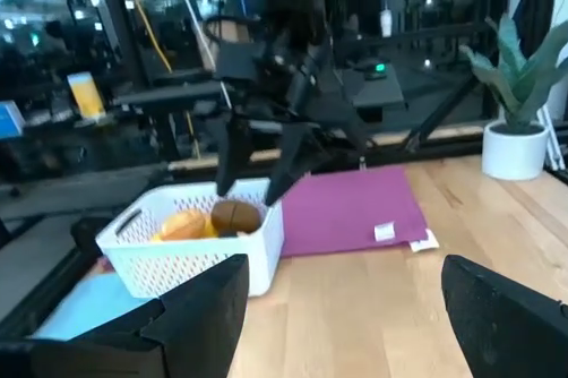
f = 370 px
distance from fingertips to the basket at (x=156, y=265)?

around 34.0 cm

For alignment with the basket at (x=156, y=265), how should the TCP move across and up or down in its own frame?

18.1 cm left; 13.8 cm down

